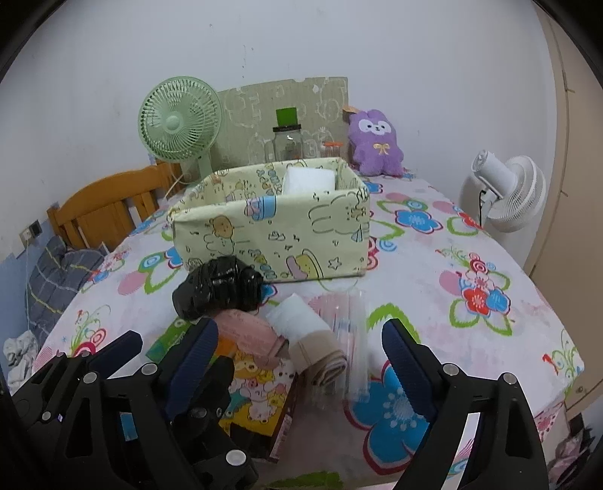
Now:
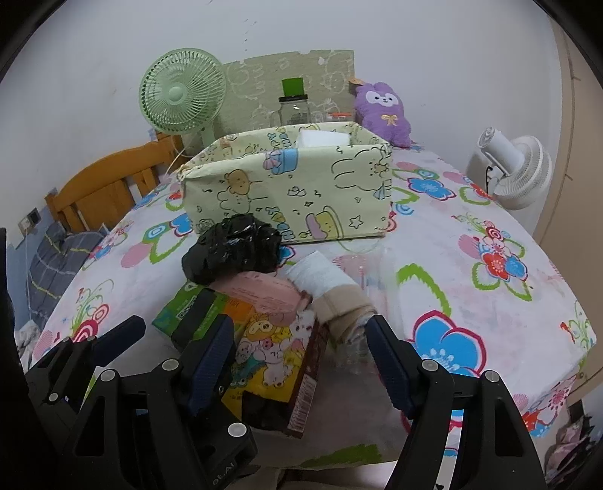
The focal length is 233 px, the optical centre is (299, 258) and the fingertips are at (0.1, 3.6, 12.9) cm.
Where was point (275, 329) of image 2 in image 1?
[260, 371]
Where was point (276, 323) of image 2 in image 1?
[261, 366]
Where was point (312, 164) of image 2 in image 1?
[290, 211]
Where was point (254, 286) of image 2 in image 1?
[236, 324]
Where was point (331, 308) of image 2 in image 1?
[305, 355]
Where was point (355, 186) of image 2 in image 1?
[333, 230]
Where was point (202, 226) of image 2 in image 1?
[191, 264]
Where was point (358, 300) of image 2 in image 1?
[328, 347]
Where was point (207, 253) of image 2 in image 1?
[193, 292]
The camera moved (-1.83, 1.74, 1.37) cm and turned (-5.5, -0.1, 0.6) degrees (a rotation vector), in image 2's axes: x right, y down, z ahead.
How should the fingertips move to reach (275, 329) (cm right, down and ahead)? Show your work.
In image 1: (260, 371)
Lens distortion: too large to triangulate
Depth ≈ 13.2 cm
Right of the camera ≈ -1.4 cm
Down from the camera ≈ 4.2 cm
From the fingertips = (right, down, depth) - fingertips = (-1.4, 4.2, 13.2) - (0.1, 3.6, 12.9) = (-1.5, 0.6, 0.3) cm
Between the fingers? yes
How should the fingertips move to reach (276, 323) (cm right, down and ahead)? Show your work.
In image 1: (261, 366)
Lens distortion: too large to triangulate
Depth ≈ 13.5 cm
Right of the camera = (x - centre x) × depth / focal length = (276 - 299) × 13.5 / 233 = -1.3 cm
Down from the camera = (y - centre y) × depth / focal length = (323 - 258) × 13.5 / 233 = 3.8 cm
From the fingertips = (right, down, depth) - fingertips = (-1.3, 3.8, 13.5) - (0.1, 3.6, 12.9) = (-1.4, 0.2, 0.6) cm
Between the fingers? yes
